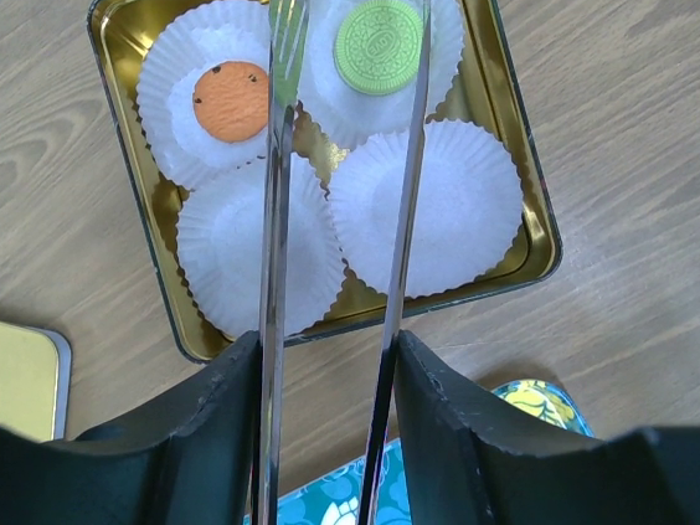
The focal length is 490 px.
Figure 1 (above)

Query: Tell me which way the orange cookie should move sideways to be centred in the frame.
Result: right
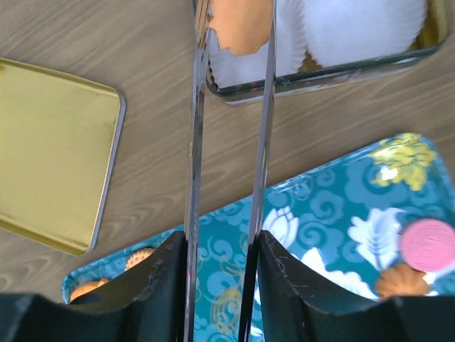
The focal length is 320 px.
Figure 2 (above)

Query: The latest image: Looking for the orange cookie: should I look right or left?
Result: right
